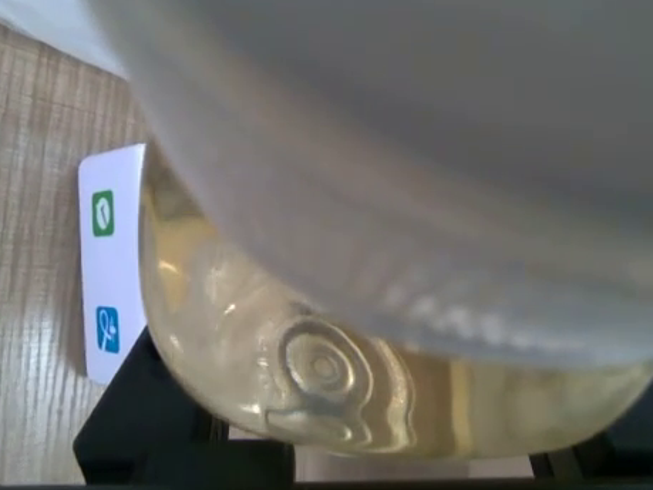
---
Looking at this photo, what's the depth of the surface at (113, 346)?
roughly 7.0 in

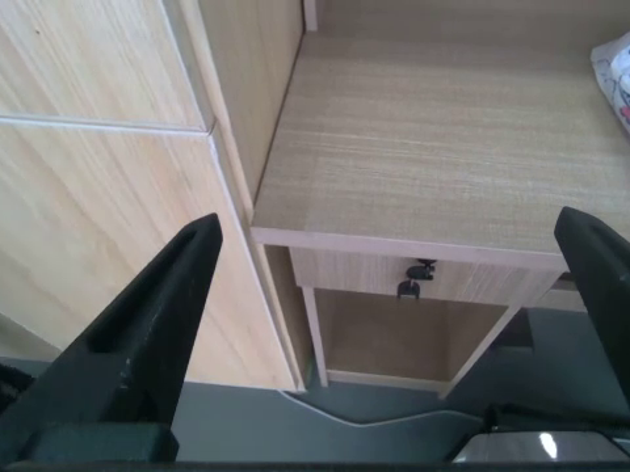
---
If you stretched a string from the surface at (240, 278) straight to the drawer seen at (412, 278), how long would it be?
roughly 7.9 in

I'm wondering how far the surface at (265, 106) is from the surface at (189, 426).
roughly 32.8 in

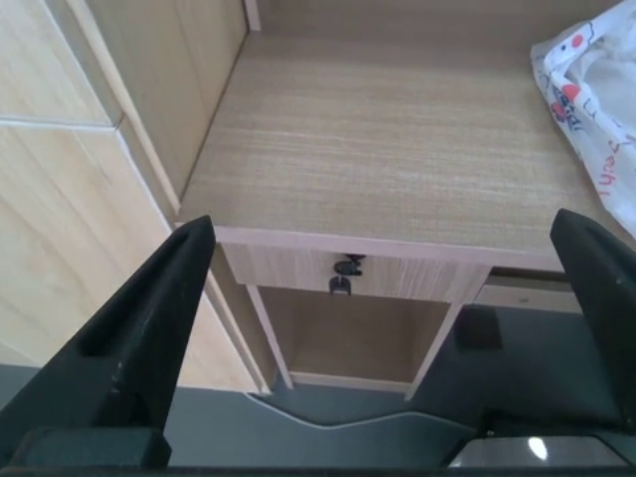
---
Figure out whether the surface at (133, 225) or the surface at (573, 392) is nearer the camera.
the surface at (133, 225)

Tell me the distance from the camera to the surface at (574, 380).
roughly 40.0 in

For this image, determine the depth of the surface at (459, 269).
roughly 18.1 in

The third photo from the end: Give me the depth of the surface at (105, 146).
roughly 8.1 in

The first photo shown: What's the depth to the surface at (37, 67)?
roughly 7.3 in

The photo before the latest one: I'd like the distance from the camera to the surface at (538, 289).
roughly 18.5 in

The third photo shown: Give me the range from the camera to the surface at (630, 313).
roughly 3.6 in

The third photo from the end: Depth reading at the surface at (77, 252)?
roughly 7.7 in

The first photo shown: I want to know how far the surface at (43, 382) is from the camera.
roughly 7.3 in

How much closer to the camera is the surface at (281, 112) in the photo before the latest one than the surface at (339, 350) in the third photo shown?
18.2 in

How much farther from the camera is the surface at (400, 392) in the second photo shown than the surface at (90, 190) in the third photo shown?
23.8 in

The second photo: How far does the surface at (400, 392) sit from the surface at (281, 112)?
roughly 30.0 in

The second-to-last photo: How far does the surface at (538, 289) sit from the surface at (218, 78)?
roughly 15.7 in

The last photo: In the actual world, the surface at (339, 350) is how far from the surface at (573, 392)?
roughly 22.8 in

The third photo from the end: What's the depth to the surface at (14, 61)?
roughly 7.1 in

